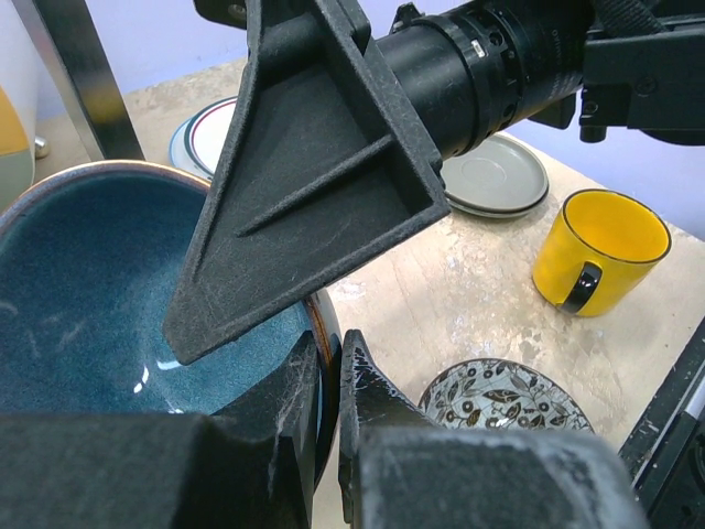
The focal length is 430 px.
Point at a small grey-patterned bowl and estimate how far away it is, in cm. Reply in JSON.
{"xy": [486, 391], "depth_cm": 31.4}
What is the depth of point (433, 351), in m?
0.366
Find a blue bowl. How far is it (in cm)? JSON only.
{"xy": [94, 241], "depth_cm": 16.0}
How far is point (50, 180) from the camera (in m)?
0.138
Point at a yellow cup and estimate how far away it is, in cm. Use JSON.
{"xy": [606, 241], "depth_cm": 40.2}
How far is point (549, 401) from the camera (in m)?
0.294
